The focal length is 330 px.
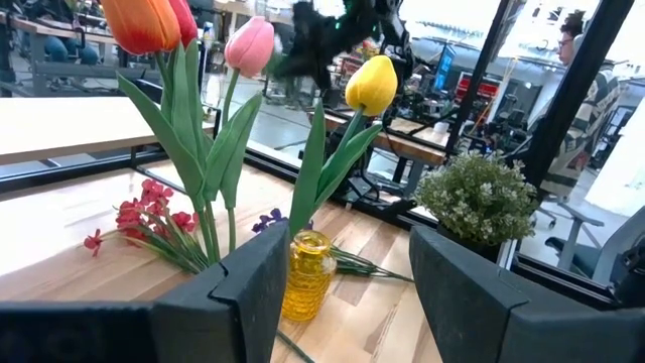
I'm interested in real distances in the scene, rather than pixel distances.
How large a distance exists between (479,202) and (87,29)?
375.1 cm

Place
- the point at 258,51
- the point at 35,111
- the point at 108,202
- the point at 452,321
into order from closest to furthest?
the point at 452,321 → the point at 258,51 → the point at 35,111 → the point at 108,202

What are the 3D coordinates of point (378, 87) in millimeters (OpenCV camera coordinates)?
(35, -64, 214)

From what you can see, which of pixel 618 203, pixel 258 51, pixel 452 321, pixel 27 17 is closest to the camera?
pixel 452 321

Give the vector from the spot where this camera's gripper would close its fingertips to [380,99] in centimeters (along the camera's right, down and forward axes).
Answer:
(2.7, -7.5, 10.7)

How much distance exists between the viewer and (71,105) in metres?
0.49

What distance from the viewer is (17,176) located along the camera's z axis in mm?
517

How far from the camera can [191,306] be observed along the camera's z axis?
5.7 cm

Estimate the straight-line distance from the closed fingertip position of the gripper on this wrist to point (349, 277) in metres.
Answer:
0.42

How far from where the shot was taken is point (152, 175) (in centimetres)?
66.5

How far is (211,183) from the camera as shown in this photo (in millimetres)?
232

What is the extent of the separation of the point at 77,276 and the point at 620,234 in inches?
82.09

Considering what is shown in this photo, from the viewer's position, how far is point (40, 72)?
2825 mm

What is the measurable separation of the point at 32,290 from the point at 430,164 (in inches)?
60.44

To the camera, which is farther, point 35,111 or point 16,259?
point 35,111

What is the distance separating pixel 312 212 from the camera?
0.23 m

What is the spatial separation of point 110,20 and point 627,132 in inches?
213.00

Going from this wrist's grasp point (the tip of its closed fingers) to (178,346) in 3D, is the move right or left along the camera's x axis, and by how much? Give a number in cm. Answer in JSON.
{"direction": "left", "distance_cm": 3.0}

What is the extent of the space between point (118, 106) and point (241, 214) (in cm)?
27.8

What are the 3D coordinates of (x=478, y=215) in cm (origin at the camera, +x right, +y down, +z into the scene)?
(23.7, 4.8, 50.1)

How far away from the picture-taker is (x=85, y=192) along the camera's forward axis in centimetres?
55.5

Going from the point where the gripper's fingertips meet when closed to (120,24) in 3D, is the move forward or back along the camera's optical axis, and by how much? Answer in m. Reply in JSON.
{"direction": "forward", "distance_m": 0.061}

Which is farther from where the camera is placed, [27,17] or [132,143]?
[27,17]

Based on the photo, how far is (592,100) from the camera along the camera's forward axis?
549 mm

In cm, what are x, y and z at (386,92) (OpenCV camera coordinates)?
(4.1, -6.1, 21.7)

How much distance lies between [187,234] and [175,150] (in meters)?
0.32
